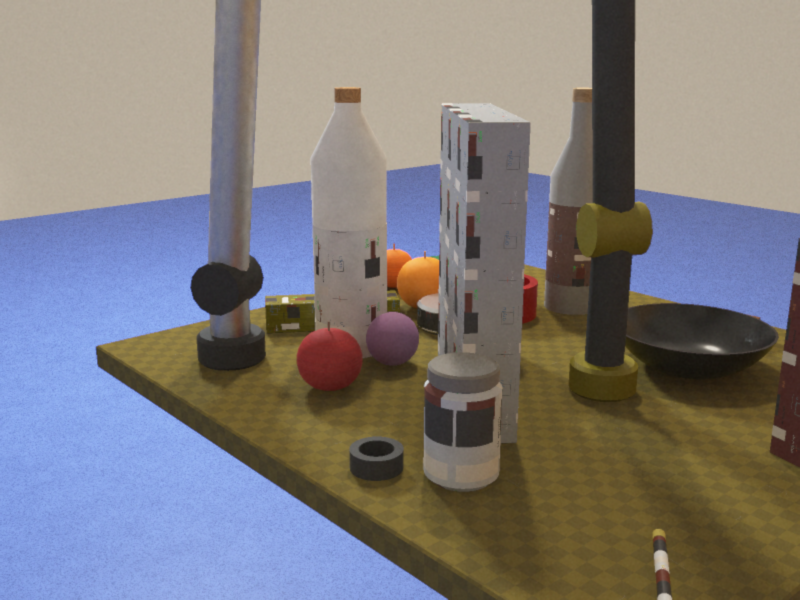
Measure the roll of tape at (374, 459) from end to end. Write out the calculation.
Actual size: about 4.6 cm
Opposite edges: (350, 459), (403, 459)
Apparent size = 403 - 350 = 53 px
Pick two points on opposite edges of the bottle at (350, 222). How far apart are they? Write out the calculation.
Actual size: about 8.6 cm
Opposite edges: (312, 222), (386, 222)
Apparent size = 386 - 312 = 74 px
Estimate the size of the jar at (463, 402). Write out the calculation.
Actual size: about 11.7 cm
Opposite edges: (463, 352), (463, 491)
Apparent size = 491 - 352 = 139 px
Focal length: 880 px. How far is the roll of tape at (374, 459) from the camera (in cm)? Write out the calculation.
Distance = focal length * actual size / apparent size = 880 * 4.6 / 53 = 76.4 cm
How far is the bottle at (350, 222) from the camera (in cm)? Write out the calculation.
Distance = focal length * actual size / apparent size = 880 * 8.6 / 74 = 102.3 cm
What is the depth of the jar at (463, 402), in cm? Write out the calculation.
Distance = focal length * actual size / apparent size = 880 * 11.7 / 139 = 74.1 cm
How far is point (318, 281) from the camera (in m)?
1.03
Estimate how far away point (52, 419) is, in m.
2.43
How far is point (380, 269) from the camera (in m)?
1.03
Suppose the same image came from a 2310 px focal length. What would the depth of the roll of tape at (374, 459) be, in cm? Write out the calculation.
Distance = focal length * actual size / apparent size = 2310 * 4.6 / 53 = 200.5 cm
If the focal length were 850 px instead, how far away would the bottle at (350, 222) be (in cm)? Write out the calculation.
Distance = focal length * actual size / apparent size = 850 * 8.6 / 74 = 98.8 cm
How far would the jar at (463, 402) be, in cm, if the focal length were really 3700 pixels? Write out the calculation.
Distance = focal length * actual size / apparent size = 3700 * 11.7 / 139 = 311.4 cm
